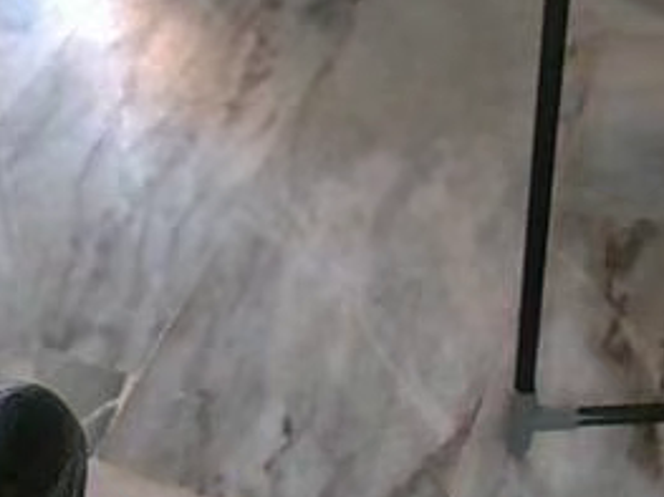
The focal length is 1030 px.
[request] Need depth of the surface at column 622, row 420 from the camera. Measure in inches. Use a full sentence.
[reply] The distance from the camera to the surface at column 622, row 420 comes out to 34.1 inches.
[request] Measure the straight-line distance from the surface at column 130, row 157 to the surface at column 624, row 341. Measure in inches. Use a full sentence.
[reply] The surface at column 130, row 157 and the surface at column 624, row 341 sit about 21.1 inches from each other.
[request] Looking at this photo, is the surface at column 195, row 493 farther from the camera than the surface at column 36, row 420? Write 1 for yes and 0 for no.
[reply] 1
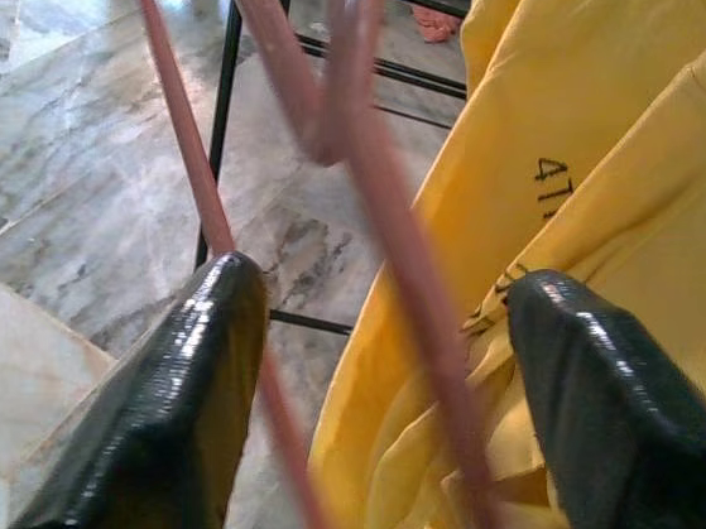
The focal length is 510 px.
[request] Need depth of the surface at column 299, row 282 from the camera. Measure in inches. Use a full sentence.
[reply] The distance from the camera to the surface at column 299, row 282 comes out to 36.5 inches.
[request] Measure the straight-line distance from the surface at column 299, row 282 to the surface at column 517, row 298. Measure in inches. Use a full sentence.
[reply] The surface at column 299, row 282 and the surface at column 517, row 298 sit about 33.0 inches from each other.
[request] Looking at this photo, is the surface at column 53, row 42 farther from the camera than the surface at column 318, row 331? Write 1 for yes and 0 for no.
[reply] 1
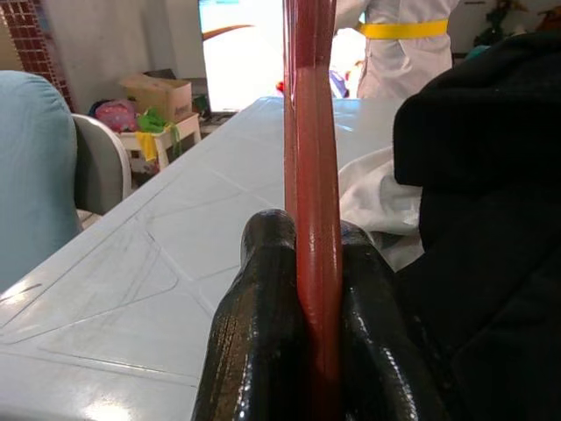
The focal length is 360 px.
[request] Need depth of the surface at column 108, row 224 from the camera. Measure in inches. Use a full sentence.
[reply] The distance from the camera to the surface at column 108, row 224 comes out to 13.0 inches.
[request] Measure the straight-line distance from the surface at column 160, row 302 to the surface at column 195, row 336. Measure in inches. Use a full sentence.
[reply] The surface at column 160, row 302 and the surface at column 195, row 336 sit about 1.6 inches from each other.
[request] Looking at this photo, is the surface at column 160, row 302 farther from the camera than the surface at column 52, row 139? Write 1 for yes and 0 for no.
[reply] 0
